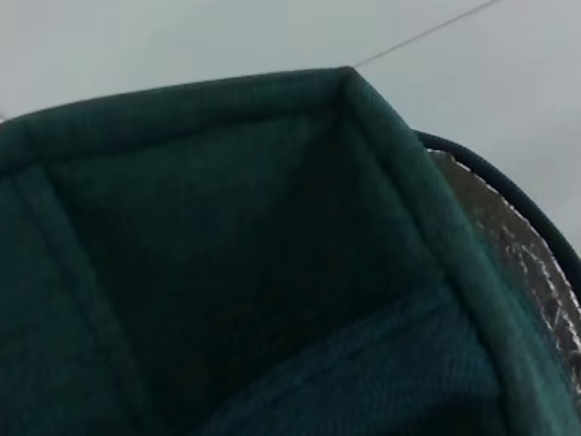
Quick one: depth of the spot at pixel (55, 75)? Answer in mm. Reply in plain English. The spot at pixel (55, 75) appears at a camera distance of 542 millimetres.
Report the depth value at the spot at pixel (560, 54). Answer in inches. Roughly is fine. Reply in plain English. Seen from the camera, the spot at pixel (560, 54) lies at a depth of 29 inches.
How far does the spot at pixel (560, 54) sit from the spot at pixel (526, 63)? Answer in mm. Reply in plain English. The Euclidean distance from the spot at pixel (526, 63) to the spot at pixel (560, 54) measures 26 millimetres.
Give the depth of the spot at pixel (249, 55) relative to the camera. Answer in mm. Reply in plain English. Seen from the camera, the spot at pixel (249, 55) lies at a depth of 590 millimetres.
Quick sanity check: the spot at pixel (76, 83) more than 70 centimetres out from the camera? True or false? false
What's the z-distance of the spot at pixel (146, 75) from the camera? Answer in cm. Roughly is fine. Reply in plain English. The depth of the spot at pixel (146, 75) is 57 centimetres.
